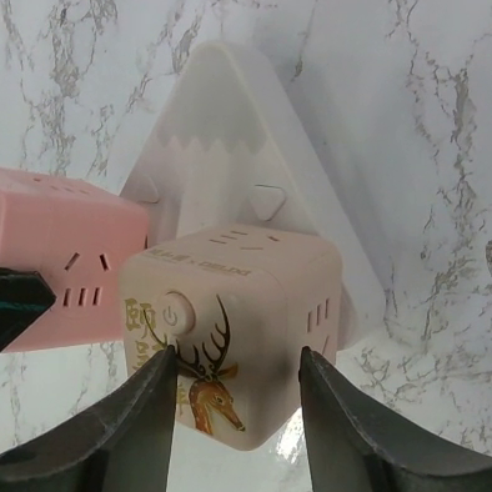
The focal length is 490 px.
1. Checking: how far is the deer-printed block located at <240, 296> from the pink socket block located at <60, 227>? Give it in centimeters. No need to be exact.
around 8 centimeters
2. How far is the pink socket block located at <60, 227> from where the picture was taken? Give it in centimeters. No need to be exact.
around 17 centimeters
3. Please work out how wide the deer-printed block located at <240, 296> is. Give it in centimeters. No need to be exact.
around 7 centimeters
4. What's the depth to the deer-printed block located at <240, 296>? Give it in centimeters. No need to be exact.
around 13 centimeters
